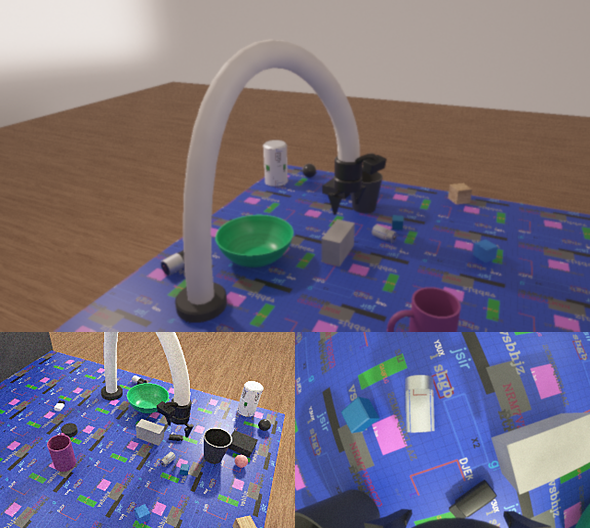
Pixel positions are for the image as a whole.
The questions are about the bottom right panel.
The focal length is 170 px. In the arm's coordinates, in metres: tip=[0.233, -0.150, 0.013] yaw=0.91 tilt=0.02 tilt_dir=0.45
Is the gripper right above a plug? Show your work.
Plug: pixel (472, 500)
Spot straight below the gripper: (457, 485)
Gap right in the picture ≈ 0.015 m
Gap up in the picture ≈ -0.010 m
Picture right, in the arm's axes = (cos(yaw), sin(yaw)) = (cos(0.91), sin(0.91)) = (0.614, 0.790)
Picture up, in the arm's axes = (-sin(yaw), cos(yaw)) = (-0.790, 0.614)
Move = gap right · picture right + gap up · picture up = 0.015 · (0.614, 0.790) + (-0.010) · (-0.790, 0.614) = (0.017, 0.006) m
Goal = tip + move = (0.233, -0.150) + (0.017, 0.006) = (0.250, -0.144) m
Distance to move = √(0.017² + 0.006²) = 0.018 m
Lined up (within 0.02 m)? 0.018 < 0.02, so yes
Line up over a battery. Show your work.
Battery: pixel (419, 403)
Spot straight below the gripper: (457, 485)
Gap right in the picture ≈ -0.033 m
Gap up in the picture ≈ 0.082 m
Picture right, in the arm's axes = (cos(yaw), sin(yaw)) = (cos(0.91), sin(0.91)) = (0.614, 0.790)
Picture up, in the arm's axes = (-sin(yaw), cos(yaw)) = (-0.790, 0.614)
Move = gap right · picture right + gap up · picture up = -0.033 · (0.614, 0.790) + 0.082 · (-0.790, 0.614) = (-0.085, 0.024) m
Goal = tip + move = (0.233, -0.150) + (-0.085, 0.024) = (0.148, -0.126) m
Distance to move = √((-0.085)² + 0.024²) = 0.088 m
Already lined up (within 0.02 m)? 0.088 ≥ 0.02, so no
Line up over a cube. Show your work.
Cube: pixel (360, 414)
Spot straight below the gripper: (457, 485)
Gap right in the picture ≈ -0.092 m
Gap up in the picture ≈ 0.074 m
Picture right, in the arm's axes = (cos(yaw), sin(yaw)) = (cos(0.91), sin(0.91)) = (0.614, 0.790)
Picture up, in the arm's axes = (-sin(yaw), cos(yaw)) = (-0.790, 0.614)
Move = gap right · picture right + gap up · picture up = -0.092 · (0.614, 0.790) + 0.074 · (-0.790, 0.614) = (-0.115, -0.027) m
Goal = tip + move = (0.233, -0.150) + (-0.115, -0.027) = (0.118, -0.177) m
Distance to move = √((-0.115)² + (-0.027)²) = 0.118 m
Already lined up (within 0.02 m)? 0.118 ≥ 0.02, so no
